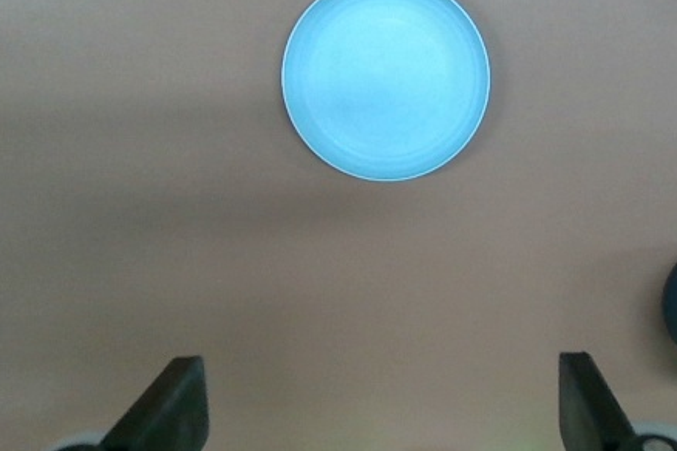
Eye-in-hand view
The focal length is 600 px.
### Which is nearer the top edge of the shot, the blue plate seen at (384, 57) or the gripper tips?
the blue plate seen at (384, 57)

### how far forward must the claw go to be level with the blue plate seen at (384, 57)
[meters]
0.437

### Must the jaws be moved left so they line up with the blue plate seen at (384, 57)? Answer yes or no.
yes

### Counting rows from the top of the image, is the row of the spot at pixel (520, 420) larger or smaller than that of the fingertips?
larger

